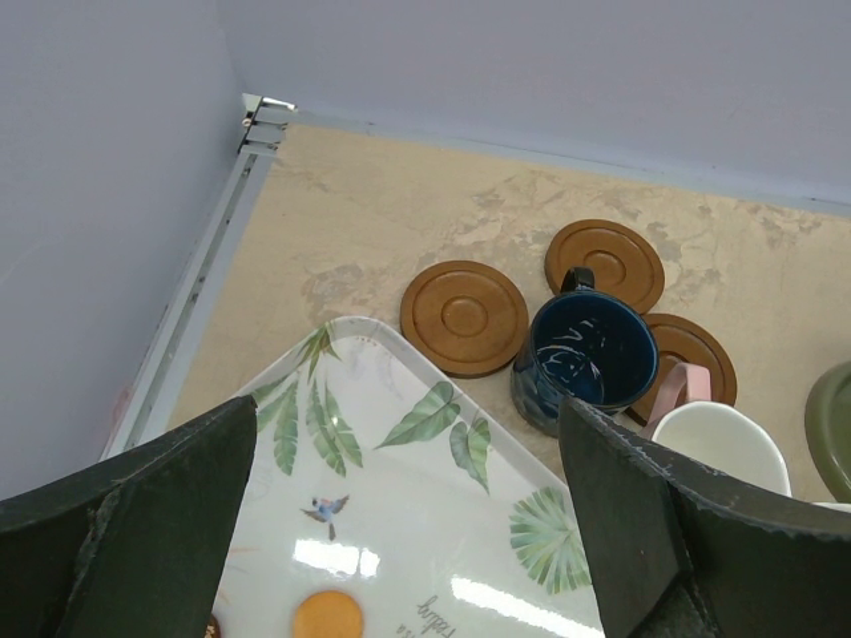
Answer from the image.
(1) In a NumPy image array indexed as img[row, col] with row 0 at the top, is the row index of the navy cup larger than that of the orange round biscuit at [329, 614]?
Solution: No
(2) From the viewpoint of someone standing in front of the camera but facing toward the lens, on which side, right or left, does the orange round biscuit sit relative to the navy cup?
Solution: Right
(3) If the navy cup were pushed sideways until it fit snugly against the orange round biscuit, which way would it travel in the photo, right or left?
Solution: Left
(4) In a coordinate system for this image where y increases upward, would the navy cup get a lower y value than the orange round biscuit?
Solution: No
